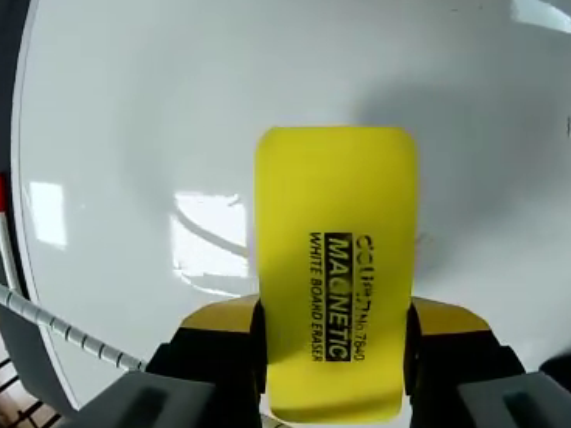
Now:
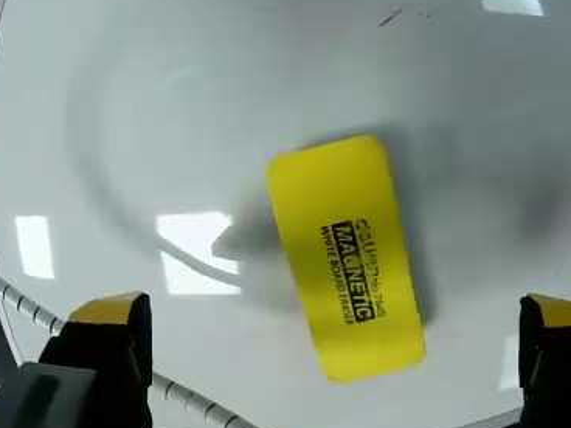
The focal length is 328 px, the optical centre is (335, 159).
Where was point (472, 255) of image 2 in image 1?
hidden
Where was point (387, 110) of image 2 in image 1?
hidden
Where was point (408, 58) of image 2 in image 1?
[423, 279]
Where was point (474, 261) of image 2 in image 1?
hidden
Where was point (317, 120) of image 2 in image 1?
hidden
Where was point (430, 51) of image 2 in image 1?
[443, 274]
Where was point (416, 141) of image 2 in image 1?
hidden
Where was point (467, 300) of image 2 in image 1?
hidden
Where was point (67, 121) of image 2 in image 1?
[120, 269]
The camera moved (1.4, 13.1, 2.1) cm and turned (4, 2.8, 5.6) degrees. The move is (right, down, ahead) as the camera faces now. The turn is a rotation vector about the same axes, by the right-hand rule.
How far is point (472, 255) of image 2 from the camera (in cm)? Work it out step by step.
In image 1: hidden, so can't triangulate
Depth ~ 15.6 cm
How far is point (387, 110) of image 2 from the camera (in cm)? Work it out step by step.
In image 1: hidden, so can't triangulate
Depth ~ 15.7 cm
